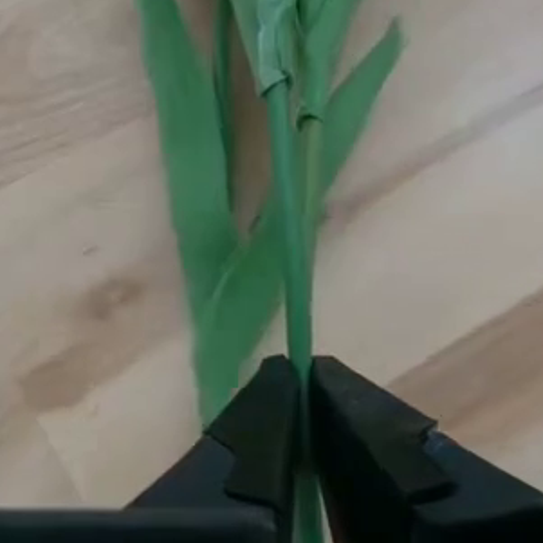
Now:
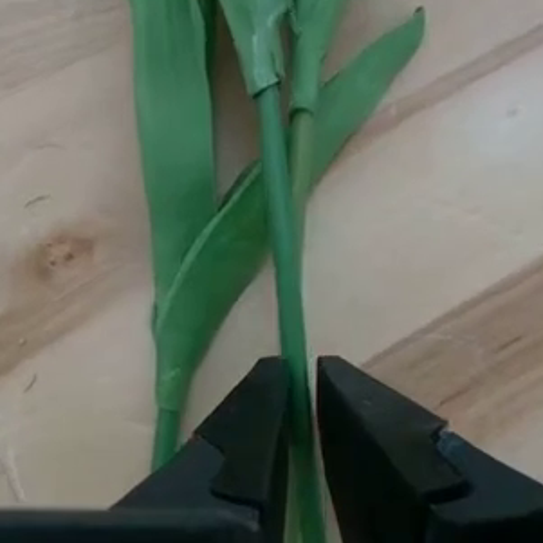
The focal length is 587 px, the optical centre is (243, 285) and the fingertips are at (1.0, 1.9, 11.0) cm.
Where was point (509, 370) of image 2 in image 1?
[503, 395]
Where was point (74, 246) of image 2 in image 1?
[126, 291]
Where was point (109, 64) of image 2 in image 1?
[146, 127]
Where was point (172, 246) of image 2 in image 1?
[203, 287]
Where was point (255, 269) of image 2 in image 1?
[276, 304]
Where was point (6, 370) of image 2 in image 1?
[71, 401]
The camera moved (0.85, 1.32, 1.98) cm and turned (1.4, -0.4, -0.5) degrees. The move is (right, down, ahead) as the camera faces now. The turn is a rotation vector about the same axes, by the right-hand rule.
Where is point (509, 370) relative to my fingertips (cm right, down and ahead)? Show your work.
Same point in image 1: (503, 395)
Lens distortion: small
Without the rotation = (503, 395) rotated by (-1.4, 0.4, 0.5) degrees = (508, 413)
Disparity in y = 413 − 370 = 43 px
Pixels from centre = 413 − 285 = 128 px
Depth = (focal length × move down − pixels from centre × move ahead) / disparity = (587 × 1.32 − 128 × 1.98) / 43 = (774.84 − 253.44) / 43 = 521.4 / 43 = 12.1 cm
Right of the camera = (x − centre x) × depth / focal length = (509 − 243) × 12.1 / 587 = 5.5 cm
Down from the camera = (y − centre y) × depth / focal length = (370 − 285) × 12.1 / 587 = 1.8 cm
Offset = (right, down, depth) − fingertips = (5.5, 1.8, 12.1) − (1.0, 1.9, 11.0) = (4.5, -0.1, 1.1) cm
Would the fingertips close on that exact spot? maybe
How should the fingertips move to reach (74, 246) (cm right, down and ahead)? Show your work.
Same point in image 1: (126, 291)
Lens distortion: small
Without the rotation = (126, 291) rotated by (-1.4, 0.4, 0.5) degrees = (130, 304)
Disparity in y = 304 − 246 = 58 px
Pixels from centre = 304 − 285 = 19 px
Depth = (focal length × move down − pixels from centre × move ahead) / disparity = (587 × 1.32 − 19 × 1.98) / 58 = (774.84 − 37.62) / 58 = 737.22 / 58 = 12.7 cm
Right of the camera = (x − centre x) × depth / focal length = (74 − 243) × 12.7 / 587 = -3.7 cm
Down from the camera = (y − centre y) × depth / focal length = (246 − 285) × 12.7 / 587 = -0.8 cm
Offset = (right, down, depth) − fingertips = (-3.7, -0.8, 12.7) − (1.0, 1.9, 11.0) = (-4.7, -2.7, 1.7) cm
Would the fingertips close on that exact spot? no
